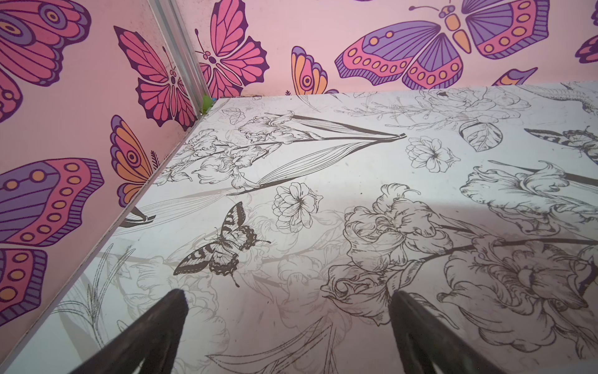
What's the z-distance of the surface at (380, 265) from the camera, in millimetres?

In this image, the depth of the surface at (380, 265) is roughly 177 millimetres.

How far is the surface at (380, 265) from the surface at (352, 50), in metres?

The distance of the surface at (380, 265) from the surface at (352, 50) is about 0.353 metres.

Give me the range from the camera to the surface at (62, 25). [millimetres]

The surface at (62, 25) appears at a camera distance of 242 millimetres.

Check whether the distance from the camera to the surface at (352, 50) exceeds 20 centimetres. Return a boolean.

True

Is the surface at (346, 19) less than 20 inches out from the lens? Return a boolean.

True

